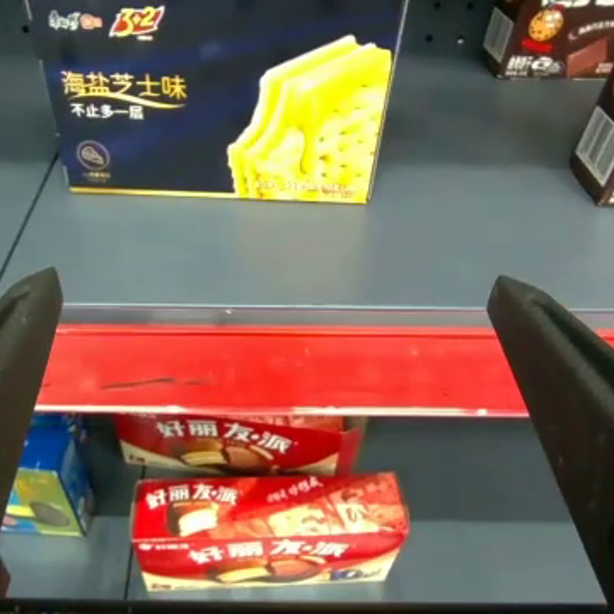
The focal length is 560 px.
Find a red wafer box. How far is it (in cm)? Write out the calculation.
Position in the image: (278, 529)
Edges: (134, 536), (408, 525)
Size in pixels = √((408 - 134)² + (536 - 525)²) = 274 px
Real size ≈ 24.4 cm
Depth = focal length × real size / size in pixels = 560 × 24.4 / 274 = 49.9 cm
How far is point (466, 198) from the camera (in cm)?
31.7
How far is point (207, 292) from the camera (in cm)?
26.0
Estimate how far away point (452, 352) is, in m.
0.24
